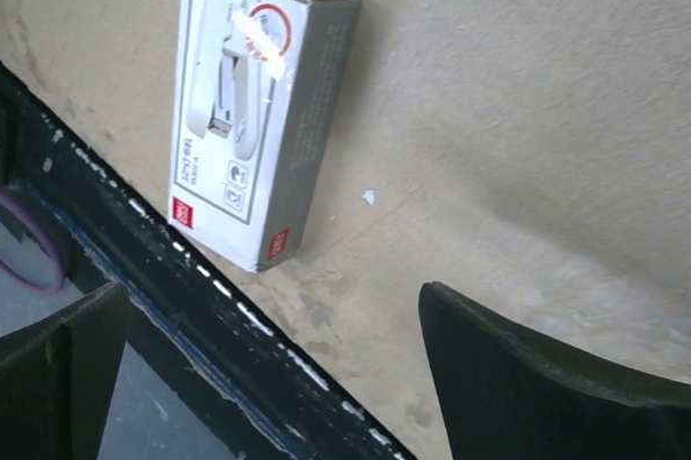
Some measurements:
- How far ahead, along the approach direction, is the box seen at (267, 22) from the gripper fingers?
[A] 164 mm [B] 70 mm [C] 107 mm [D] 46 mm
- [B]
